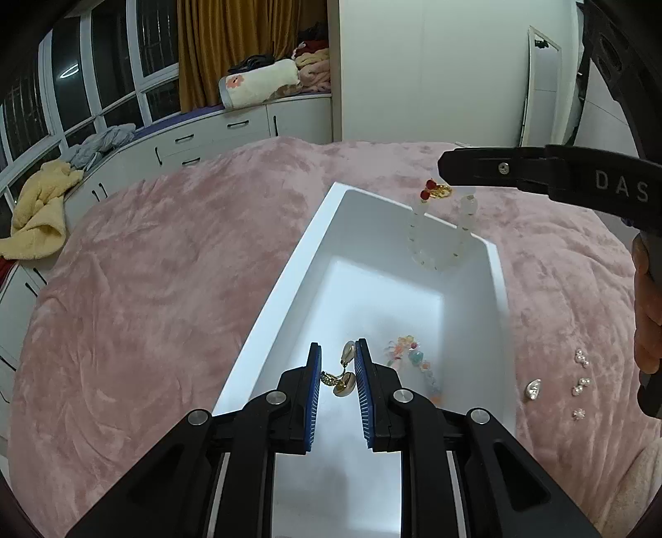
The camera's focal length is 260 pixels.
Let me know the depth of point 510,104. Tell me briefly. Roughly 95.4 cm.
Is it point 420,392 or point 172,285 that's farther from the camera? Tell me briefly. Point 172,285, I'd say.
How much further from the lens than point 422,342 is point 129,169? Tell me briefly. Just about 89.8 cm.
Depth to point 252,278, please. Answer in a sentence. Its depth is about 27.2 cm.
Please report the distance between the lens and point 327,357. Tell me briefly. Roughly 23.7 cm.
how far point 252,278 from point 510,104
Answer in a sentence. The distance is about 174.1 cm.
How far is point 327,357 from point 129,169? Tell me briefly. Best guess: 186.0 cm.
